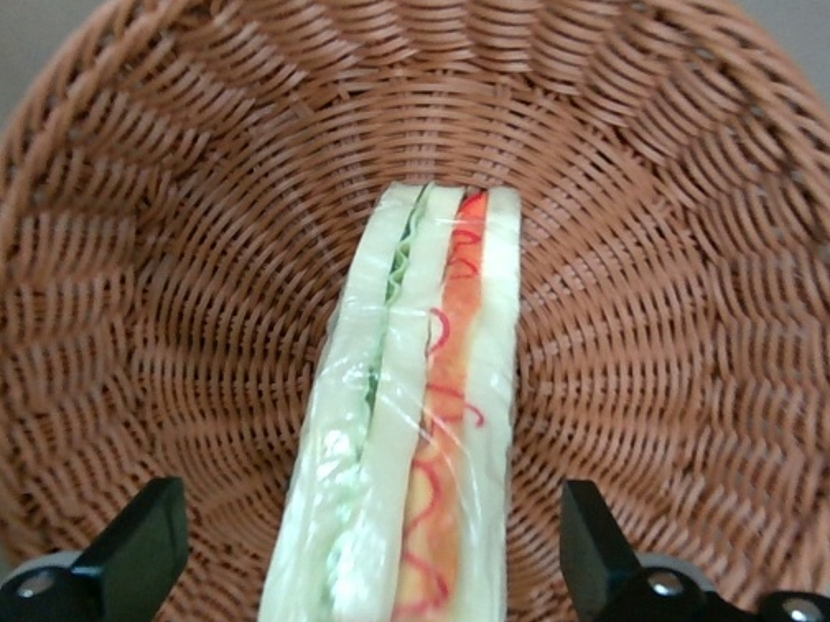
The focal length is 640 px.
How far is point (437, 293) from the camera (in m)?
0.18
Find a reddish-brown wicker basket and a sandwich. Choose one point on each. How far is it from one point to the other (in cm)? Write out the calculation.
Reddish-brown wicker basket: pixel (142, 211), depth ≈ 22.9 cm
Sandwich: pixel (422, 408), depth ≈ 16.1 cm
Offset across the image ≈ 11.6 cm
Depth offset = 22.9 − 16.1 = 6.8 cm
Total distance = √(offset across the image² + depth offset²) = √(11.6² + 6.8²) = 13.4 cm
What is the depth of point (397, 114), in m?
0.23
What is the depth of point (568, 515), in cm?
13.6
